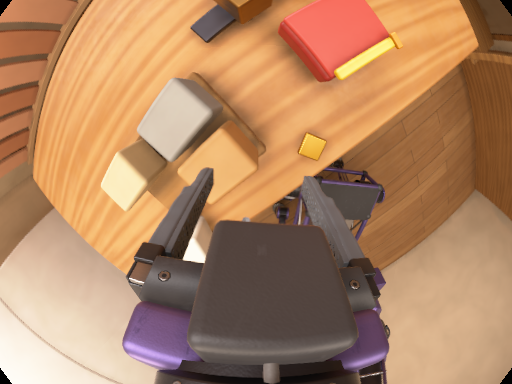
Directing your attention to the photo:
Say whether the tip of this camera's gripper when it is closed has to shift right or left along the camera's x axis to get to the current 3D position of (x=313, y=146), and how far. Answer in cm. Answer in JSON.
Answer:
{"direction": "right", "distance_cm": 11.0}

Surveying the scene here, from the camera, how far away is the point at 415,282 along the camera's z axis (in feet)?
4.704

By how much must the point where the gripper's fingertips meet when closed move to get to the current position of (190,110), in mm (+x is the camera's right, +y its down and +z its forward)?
(-86, -93, 44)

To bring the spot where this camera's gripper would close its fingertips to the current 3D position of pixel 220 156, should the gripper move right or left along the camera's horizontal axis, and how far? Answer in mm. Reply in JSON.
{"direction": "left", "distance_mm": 50}

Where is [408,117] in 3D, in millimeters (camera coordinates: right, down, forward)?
(1152, -563, 1003)

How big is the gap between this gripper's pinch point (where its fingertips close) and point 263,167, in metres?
0.220

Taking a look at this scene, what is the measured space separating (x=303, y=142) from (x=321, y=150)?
0.135 feet

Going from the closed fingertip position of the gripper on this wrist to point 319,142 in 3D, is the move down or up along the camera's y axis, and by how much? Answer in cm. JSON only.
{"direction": "up", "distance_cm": 8.6}

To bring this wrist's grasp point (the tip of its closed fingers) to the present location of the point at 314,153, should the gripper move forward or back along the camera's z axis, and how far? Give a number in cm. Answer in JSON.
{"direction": "forward", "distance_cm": 18.6}

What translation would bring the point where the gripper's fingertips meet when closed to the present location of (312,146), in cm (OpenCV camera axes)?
(10.8, -7.8, 17.9)

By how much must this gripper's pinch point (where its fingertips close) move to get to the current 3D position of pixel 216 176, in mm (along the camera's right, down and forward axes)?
(-58, -11, 91)

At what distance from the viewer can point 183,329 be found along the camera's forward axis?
0.126 feet

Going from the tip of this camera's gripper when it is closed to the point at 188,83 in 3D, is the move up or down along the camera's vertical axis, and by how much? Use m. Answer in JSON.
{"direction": "up", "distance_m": 0.141}

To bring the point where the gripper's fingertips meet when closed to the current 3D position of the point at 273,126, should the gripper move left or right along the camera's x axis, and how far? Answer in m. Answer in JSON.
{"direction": "right", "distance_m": 0.031}

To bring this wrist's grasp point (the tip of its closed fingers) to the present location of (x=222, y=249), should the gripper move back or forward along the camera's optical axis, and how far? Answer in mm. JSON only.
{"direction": "back", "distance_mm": 128}

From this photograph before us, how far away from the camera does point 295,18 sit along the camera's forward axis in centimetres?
17.7

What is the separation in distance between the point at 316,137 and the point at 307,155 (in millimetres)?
41

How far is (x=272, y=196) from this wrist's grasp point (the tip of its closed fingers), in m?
0.253

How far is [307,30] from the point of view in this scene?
0.609 ft

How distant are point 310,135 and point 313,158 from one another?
1.90 inches
